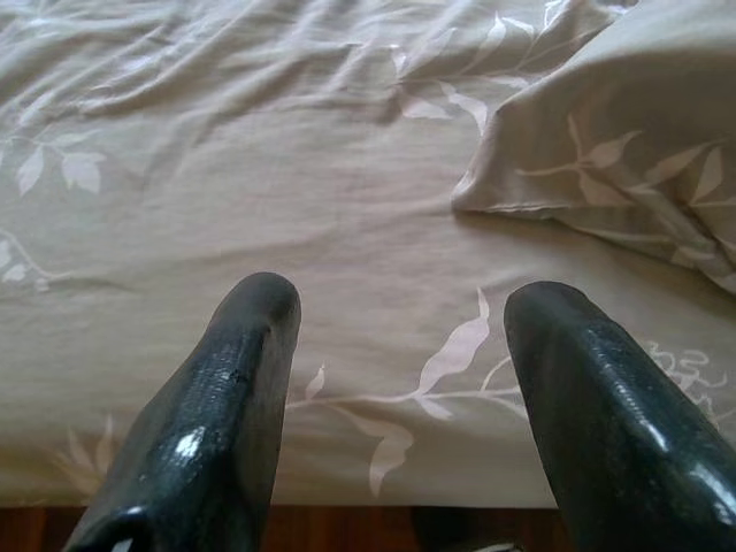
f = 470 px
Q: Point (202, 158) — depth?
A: About 0.325 m.
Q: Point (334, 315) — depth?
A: About 0.287 m.
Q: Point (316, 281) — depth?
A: About 0.294 m.
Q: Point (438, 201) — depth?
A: About 0.300 m.
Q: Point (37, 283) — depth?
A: About 0.312 m.
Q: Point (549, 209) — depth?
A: About 0.280 m.
